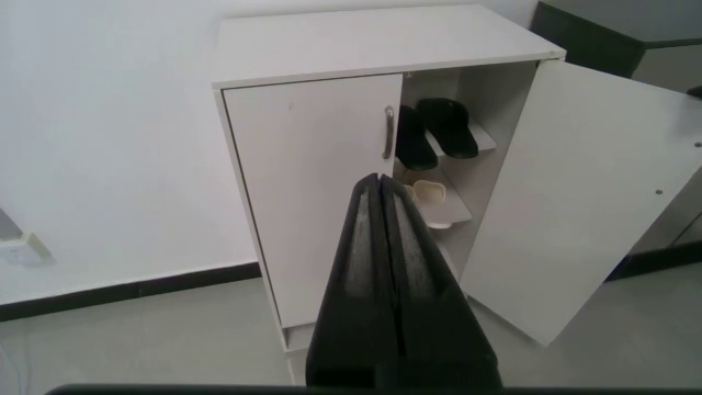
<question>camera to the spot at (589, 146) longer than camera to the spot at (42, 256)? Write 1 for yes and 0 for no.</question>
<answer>0</answer>
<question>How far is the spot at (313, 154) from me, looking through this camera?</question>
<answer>523 mm</answer>
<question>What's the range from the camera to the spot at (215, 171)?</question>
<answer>821 mm</answer>
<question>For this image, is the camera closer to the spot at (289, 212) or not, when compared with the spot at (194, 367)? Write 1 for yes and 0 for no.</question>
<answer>1</answer>
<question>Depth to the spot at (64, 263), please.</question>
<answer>906 mm</answer>
